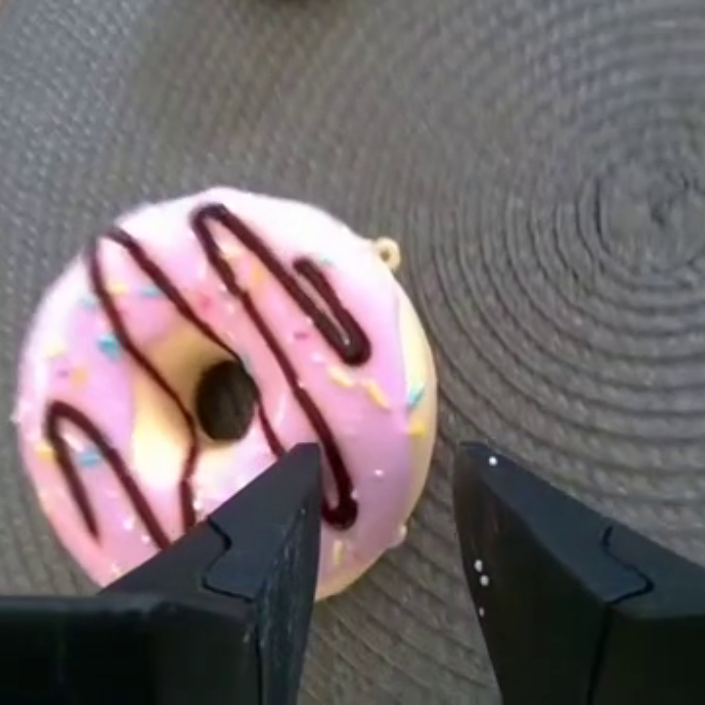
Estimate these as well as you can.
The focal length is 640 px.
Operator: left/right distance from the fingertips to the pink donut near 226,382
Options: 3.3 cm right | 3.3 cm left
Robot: 3.3 cm left
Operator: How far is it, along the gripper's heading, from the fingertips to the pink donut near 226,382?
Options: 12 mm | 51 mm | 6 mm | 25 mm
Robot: 25 mm
